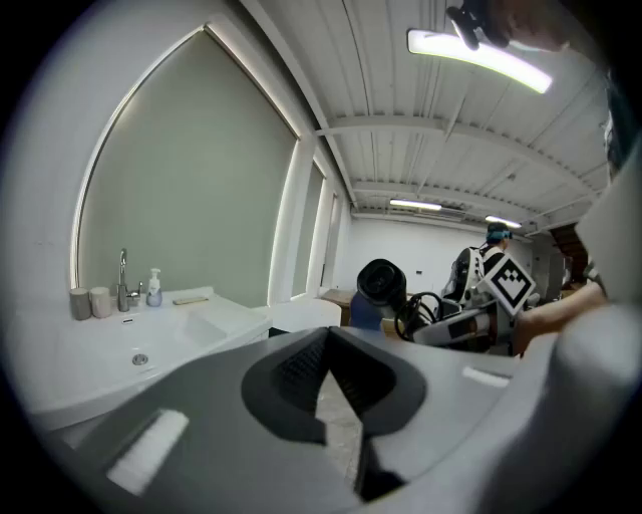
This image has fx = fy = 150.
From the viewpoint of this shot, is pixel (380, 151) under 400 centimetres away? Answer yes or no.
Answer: Yes
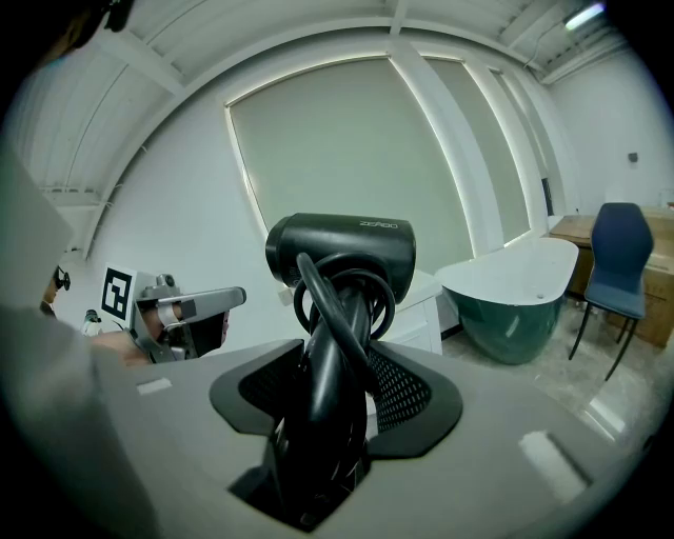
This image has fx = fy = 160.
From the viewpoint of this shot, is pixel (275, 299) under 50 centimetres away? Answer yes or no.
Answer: No
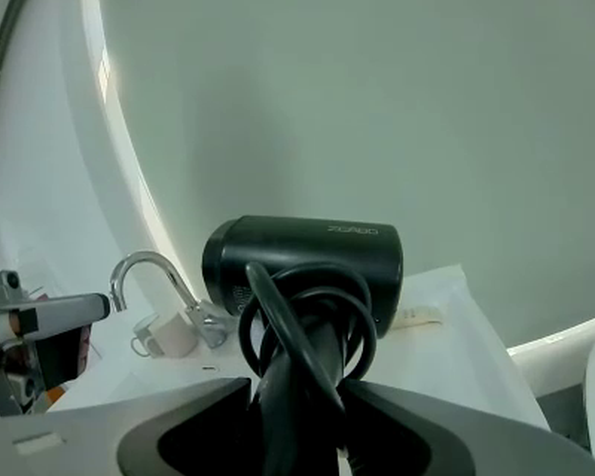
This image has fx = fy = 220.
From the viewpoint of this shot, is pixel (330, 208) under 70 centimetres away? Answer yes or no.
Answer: Yes
